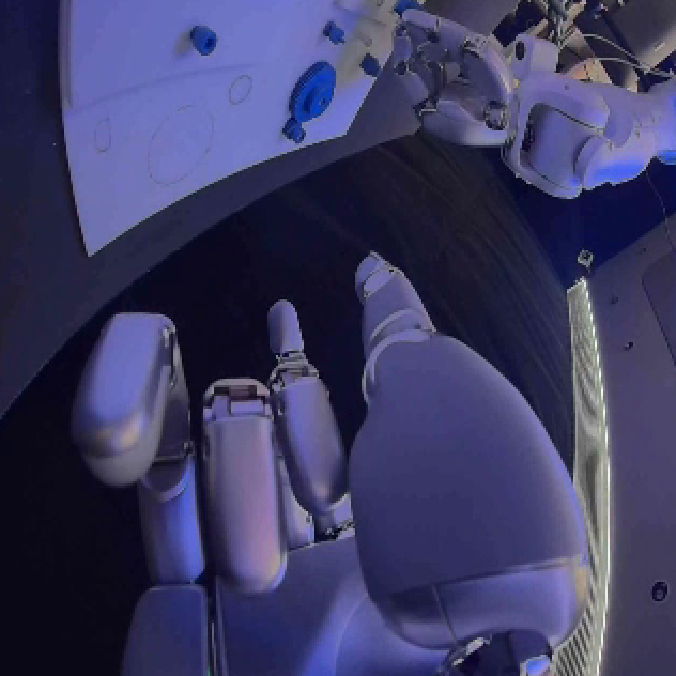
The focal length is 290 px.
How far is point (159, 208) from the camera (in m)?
0.202
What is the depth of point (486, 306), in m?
1.390
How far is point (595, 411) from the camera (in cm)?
152.8
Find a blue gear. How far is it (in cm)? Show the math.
Position in the image: (315, 90)
Opposite edges: (299, 120), (327, 64)
Span in the image = sqrt((327 - 299)^2 + (120 - 64)^2) = 63 px
Actual span: about 5.6 cm
Depth = focal length * actual span / span in the image = 290 * 5.6 / 63 = 25.8 cm
